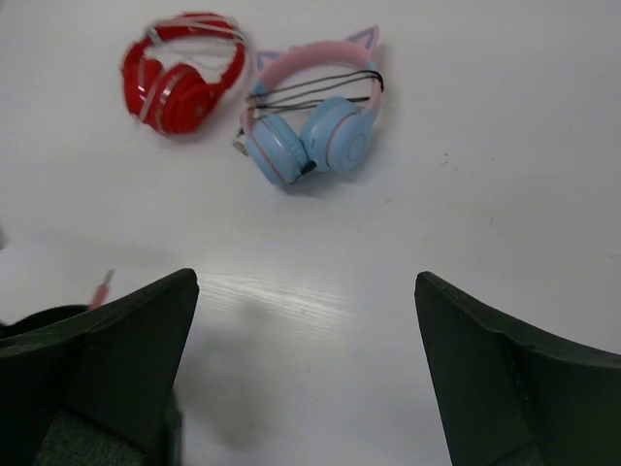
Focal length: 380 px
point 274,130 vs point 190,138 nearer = Point 274,130
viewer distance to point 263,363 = 16.5 inches
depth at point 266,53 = 20.4 inches
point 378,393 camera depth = 15.4 inches
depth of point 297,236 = 17.9 inches
